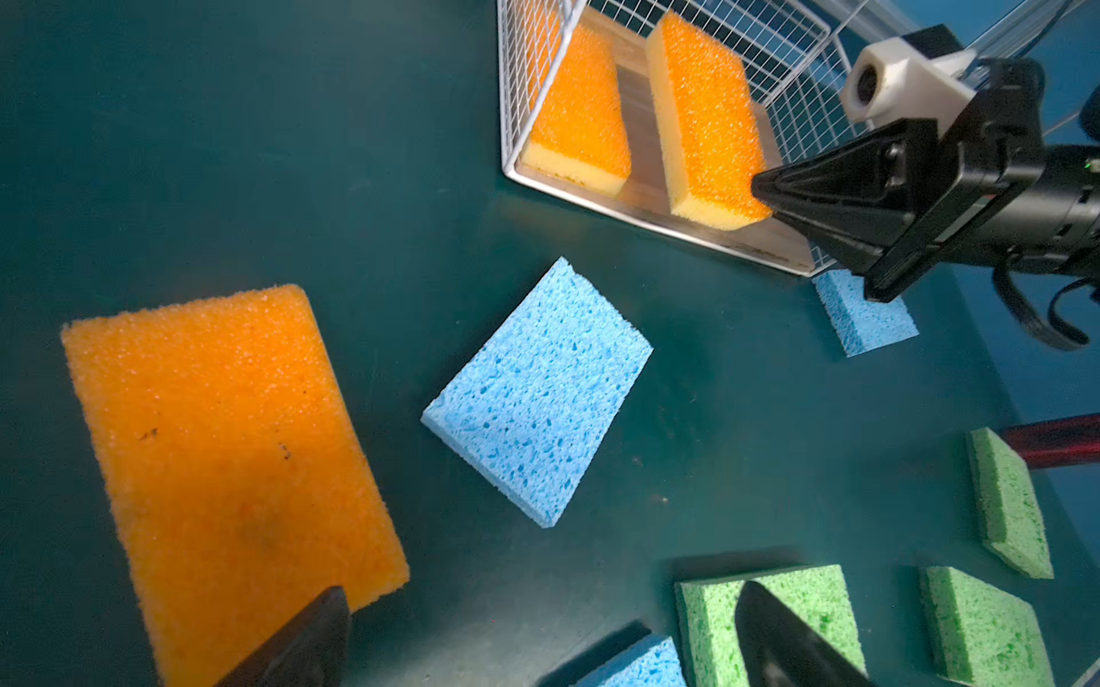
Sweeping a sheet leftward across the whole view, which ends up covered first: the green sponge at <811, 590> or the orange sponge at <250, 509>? The green sponge
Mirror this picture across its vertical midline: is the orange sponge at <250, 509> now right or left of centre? Right
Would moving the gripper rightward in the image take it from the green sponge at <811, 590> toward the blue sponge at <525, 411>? No
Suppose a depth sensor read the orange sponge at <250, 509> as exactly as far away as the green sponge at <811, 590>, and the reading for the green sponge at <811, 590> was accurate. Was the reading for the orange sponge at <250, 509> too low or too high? Too high
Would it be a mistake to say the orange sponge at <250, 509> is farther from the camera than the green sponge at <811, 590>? Yes
